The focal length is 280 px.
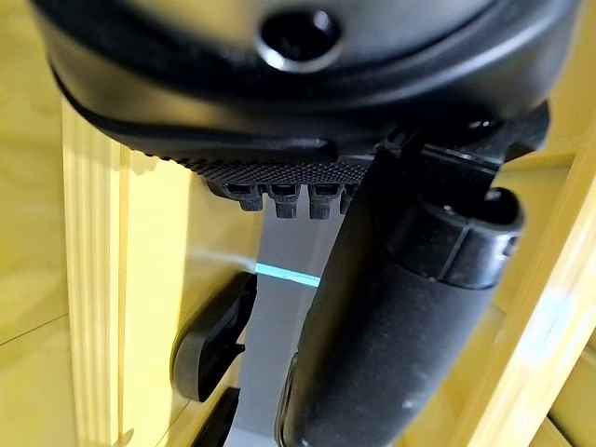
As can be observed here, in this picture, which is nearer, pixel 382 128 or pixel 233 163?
pixel 382 128

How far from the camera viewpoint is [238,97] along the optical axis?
2.28 inches

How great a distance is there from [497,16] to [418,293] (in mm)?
54

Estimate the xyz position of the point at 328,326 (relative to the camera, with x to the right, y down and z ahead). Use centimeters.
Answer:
(0.5, 2.8, 8.6)

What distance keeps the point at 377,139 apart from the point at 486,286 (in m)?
0.042

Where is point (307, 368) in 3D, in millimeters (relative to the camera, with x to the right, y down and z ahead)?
(-1, 44, 94)

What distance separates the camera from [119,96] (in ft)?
0.204

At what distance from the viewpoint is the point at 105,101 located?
6.5 cm

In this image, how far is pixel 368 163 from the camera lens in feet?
0.235

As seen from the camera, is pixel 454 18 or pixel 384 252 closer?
pixel 454 18

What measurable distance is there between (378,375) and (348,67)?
7.8 centimetres

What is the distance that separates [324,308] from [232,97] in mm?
63

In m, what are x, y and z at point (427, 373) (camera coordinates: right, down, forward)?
(0.032, 0.038, 0.078)

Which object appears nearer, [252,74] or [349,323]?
[252,74]

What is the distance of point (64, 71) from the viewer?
0.194ft

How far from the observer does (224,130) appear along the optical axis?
64 millimetres

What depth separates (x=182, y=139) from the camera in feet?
0.228

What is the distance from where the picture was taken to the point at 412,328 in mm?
73

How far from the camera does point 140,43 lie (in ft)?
0.166
